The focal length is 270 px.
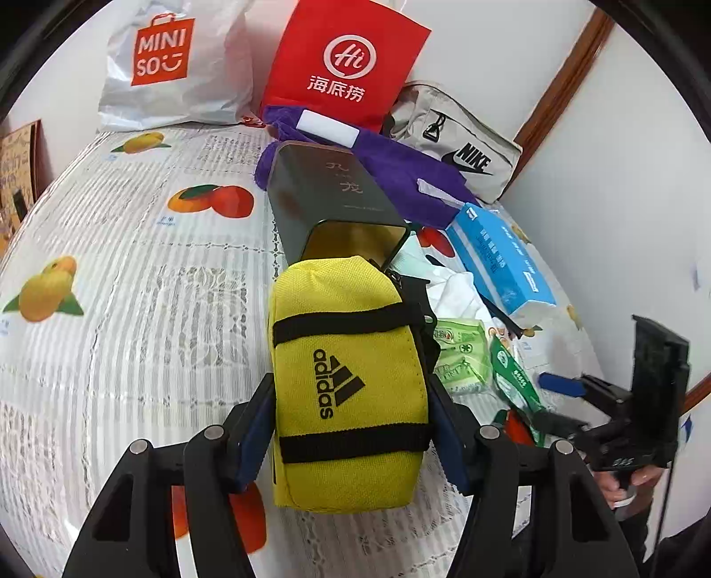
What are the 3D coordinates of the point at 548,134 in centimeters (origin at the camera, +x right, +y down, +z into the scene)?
(60.6, -53.6, 53.8)

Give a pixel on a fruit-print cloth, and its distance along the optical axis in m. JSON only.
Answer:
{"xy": [133, 311], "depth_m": 0.134}

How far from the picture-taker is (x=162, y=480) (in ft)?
0.187

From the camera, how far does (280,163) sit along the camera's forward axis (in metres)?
0.203

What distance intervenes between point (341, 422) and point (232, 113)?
0.427 m

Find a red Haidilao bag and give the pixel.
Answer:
[342, 66]

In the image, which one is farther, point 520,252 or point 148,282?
point 520,252

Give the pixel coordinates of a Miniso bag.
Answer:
(173, 66)

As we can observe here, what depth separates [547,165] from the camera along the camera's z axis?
0.576 metres

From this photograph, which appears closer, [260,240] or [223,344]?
[223,344]

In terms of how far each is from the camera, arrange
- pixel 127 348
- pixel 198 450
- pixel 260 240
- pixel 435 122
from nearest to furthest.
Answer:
pixel 198 450
pixel 127 348
pixel 260 240
pixel 435 122

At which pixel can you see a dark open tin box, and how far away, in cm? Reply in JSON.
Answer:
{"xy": [329, 208], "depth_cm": 16.4}

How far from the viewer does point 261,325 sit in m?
0.169

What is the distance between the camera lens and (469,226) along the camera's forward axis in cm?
30.9

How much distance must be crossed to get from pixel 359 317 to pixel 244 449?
0.065 metres

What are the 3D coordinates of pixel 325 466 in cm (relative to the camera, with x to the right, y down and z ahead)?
(-0.9, 5.7, 8.7)

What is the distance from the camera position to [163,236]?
174mm

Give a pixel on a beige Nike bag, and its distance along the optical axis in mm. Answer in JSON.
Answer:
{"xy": [453, 142], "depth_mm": 440}

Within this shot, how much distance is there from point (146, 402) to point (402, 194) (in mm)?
313

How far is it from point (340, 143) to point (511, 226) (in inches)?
18.40

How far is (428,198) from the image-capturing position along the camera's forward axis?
1.012 ft

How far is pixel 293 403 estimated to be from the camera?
0.314 feet
